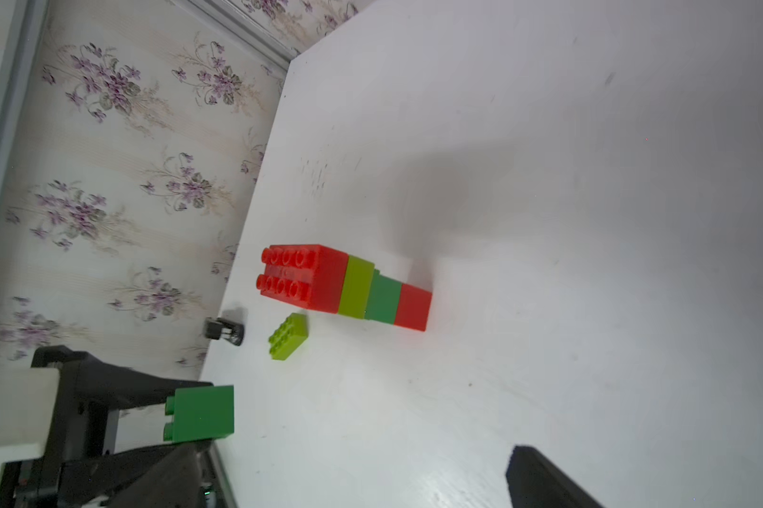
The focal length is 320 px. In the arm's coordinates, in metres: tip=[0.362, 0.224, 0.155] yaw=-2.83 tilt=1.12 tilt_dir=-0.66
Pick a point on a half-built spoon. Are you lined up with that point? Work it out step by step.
Half-built spoon: at (344, 288)
Where the gripper would land if lowered vertically: (549, 443)
Error right in the image ~ -0.051 m
Error up in the image ~ 0.075 m
Image right, in the arm's axes = (cos(yaw), sin(yaw)) = (cos(-2.83), sin(-2.83)) = (-0.952, -0.307)
Image up, in the arm's axes = (-sin(yaw), cos(yaw)) = (0.307, -0.952)
Move = error right * image right + error up * image up = -0.051 * (-0.952, -0.307) + 0.075 * (0.307, -0.952) = (0.072, -0.056) m
Goal = tip + move = (0.362, 0.224) + (0.072, -0.056) = (0.434, 0.168) m
Length of the move = sqrt(0.072**2 + (-0.056)**2) = 0.091 m
Lined up (within 0.02 m)? 0.091 >= 0.02, so no
